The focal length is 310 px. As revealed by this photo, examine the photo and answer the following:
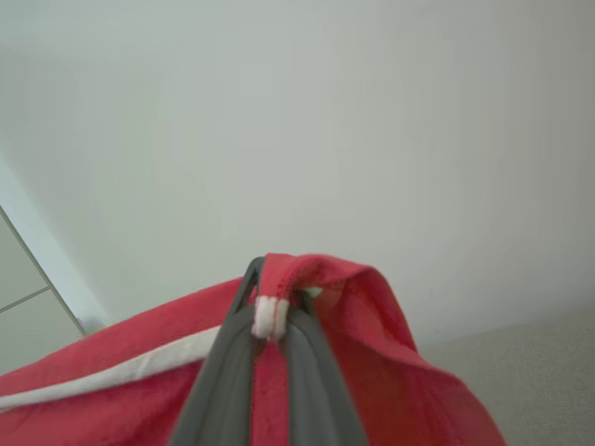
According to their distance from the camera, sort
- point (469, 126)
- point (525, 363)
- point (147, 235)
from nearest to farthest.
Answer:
point (525, 363)
point (469, 126)
point (147, 235)

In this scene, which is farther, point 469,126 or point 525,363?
point 469,126

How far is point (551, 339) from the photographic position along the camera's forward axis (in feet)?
1.37

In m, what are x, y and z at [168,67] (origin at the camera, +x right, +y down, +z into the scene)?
(-0.252, -0.304, 0.571)

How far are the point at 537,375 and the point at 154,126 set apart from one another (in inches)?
29.27

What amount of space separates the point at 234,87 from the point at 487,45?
423 millimetres

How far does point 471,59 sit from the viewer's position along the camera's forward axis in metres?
0.50

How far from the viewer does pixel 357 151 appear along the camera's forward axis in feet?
1.81

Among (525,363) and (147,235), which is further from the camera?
(147,235)

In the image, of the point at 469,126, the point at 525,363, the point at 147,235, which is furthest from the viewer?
the point at 147,235

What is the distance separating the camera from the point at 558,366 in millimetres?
369

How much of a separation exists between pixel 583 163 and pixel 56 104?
1.04 meters

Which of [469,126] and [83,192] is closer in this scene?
[469,126]

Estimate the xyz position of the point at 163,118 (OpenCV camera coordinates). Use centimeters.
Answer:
(-27.5, -21.6, 60.8)

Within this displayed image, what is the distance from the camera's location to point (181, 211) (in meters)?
0.67

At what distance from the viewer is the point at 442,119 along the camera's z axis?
545 mm

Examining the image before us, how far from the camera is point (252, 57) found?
1.756 feet

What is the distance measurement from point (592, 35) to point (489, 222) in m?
0.31

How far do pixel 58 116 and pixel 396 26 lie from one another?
2.427 ft

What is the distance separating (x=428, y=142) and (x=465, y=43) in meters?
0.16

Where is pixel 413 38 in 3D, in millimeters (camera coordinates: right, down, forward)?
(181, -289, 483)

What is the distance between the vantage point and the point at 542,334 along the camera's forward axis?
435 mm

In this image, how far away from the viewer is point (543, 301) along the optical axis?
1.902ft
